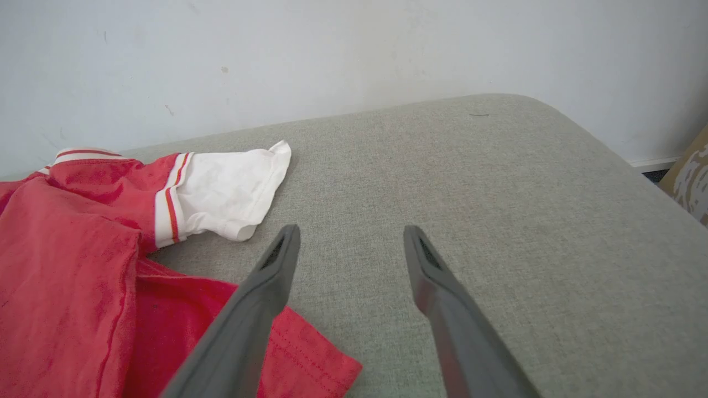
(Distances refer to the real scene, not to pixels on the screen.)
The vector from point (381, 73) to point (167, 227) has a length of 0.393 m.
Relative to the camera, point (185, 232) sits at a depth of 0.193 m.
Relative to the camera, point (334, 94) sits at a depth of 0.473 m.
